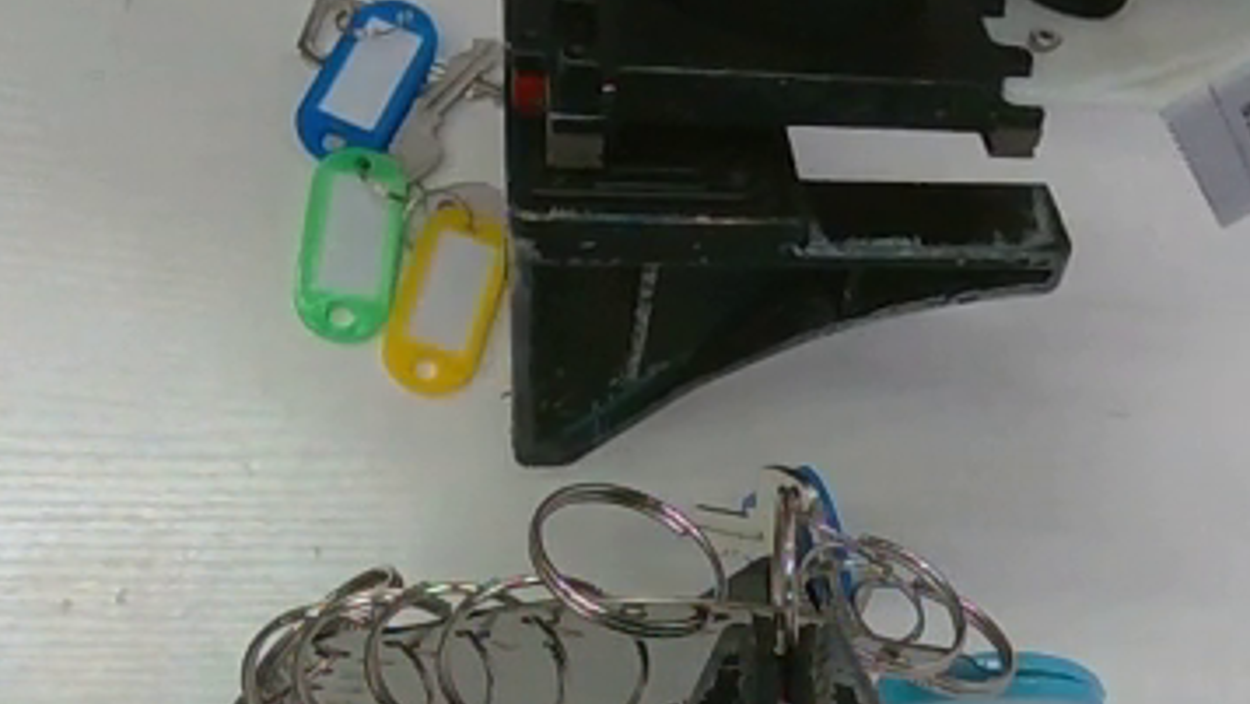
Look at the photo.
Suppose the planner mirrors the frame horizontally. Which side, left or right, holds the blue tag near <362, 96>?
(A) right
(B) left
A

Imagine arms parked at each side of the frame. Which arm, right or left, would need to stretch less to reach the blue tag near <362, 96>?
(A) right
(B) left
B

